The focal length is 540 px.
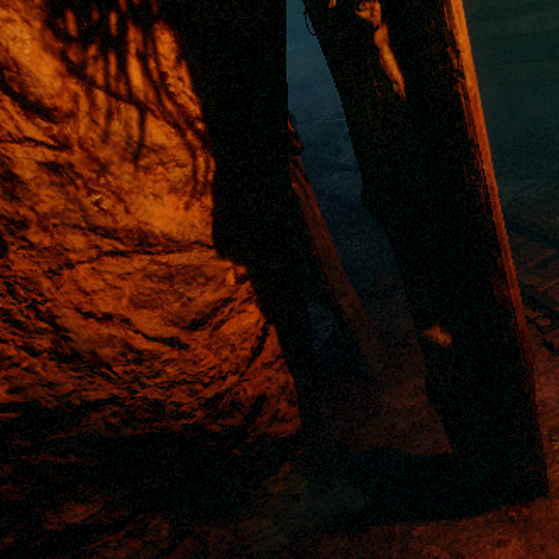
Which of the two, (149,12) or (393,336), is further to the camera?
(393,336)

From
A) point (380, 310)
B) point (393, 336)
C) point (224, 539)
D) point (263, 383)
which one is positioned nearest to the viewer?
point (263, 383)

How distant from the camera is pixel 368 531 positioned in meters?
3.49

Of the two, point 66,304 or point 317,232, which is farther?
point 317,232

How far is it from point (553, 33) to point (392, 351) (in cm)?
487

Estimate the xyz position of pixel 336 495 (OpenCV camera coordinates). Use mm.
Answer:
(391, 1501, 3551)

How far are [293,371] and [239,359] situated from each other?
1.47ft

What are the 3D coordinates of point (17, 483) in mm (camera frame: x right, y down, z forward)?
(-1065, 857, 2304)

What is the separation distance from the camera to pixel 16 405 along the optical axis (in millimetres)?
2145

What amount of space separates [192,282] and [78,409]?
0.68 metres

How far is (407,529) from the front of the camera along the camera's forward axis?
3.37 meters

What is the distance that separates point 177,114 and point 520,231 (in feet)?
14.6

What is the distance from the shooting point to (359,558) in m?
3.33

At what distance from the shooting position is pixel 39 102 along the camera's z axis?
75.3 inches

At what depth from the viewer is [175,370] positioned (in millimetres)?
2369

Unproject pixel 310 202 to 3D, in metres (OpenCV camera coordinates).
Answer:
(0.25, -0.53, 4.09)

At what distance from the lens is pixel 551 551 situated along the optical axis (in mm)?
2771

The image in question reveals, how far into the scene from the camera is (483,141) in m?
2.10

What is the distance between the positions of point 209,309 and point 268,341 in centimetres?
43

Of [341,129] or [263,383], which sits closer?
[263,383]

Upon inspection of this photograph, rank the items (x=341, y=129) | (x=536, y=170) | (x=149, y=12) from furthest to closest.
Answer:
(x=341, y=129)
(x=536, y=170)
(x=149, y=12)

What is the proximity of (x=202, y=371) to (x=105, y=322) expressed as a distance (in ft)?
1.61

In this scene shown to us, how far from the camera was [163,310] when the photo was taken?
2.28 meters
